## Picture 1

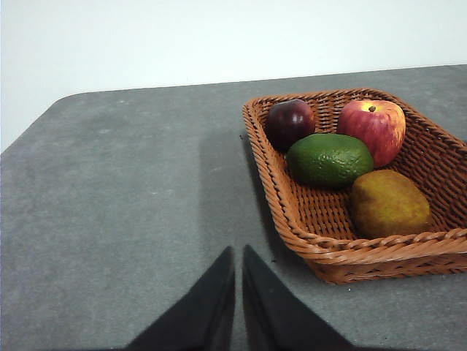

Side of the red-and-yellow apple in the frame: right.
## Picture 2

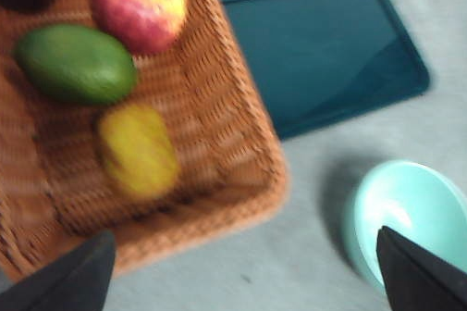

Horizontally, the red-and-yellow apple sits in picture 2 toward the left.
